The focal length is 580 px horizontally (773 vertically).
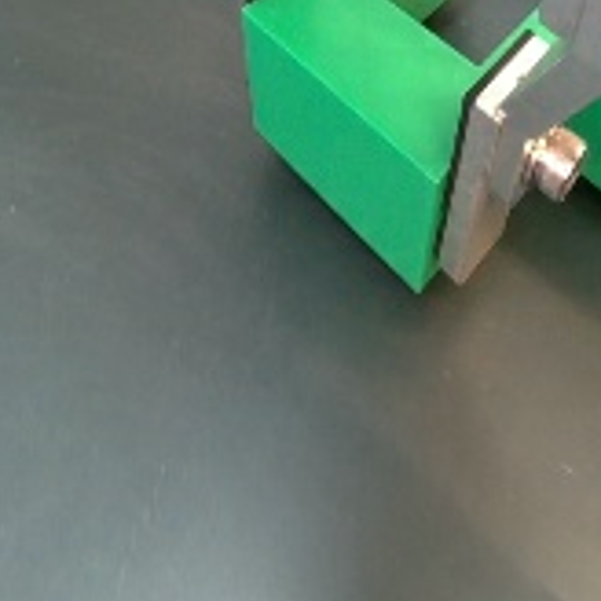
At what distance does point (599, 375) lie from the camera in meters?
0.134

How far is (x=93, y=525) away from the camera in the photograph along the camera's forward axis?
0.122 meters

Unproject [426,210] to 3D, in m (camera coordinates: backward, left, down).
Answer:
(-0.127, -0.028, -0.015)

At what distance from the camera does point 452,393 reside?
13.3 cm

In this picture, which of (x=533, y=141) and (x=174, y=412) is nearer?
(x=533, y=141)

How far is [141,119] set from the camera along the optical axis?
17.7 centimetres

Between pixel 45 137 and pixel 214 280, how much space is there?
0.069 metres

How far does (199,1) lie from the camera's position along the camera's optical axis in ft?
0.675

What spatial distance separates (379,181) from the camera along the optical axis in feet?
0.447

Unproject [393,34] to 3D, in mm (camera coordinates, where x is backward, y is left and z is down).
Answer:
(-144, -24, -51)

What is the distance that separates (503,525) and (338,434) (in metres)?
0.037

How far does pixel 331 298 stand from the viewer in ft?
0.478

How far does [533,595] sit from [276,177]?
0.335 ft

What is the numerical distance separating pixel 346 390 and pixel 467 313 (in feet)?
0.114

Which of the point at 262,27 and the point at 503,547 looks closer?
the point at 503,547

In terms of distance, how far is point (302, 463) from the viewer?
127 millimetres

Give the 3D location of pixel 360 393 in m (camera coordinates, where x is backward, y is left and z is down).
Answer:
(-0.134, -0.014, 0.016)

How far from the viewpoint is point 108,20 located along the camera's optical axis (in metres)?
0.201

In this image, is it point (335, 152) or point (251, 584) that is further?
point (335, 152)

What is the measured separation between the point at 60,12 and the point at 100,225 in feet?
0.270

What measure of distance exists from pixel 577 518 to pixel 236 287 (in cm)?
8.8
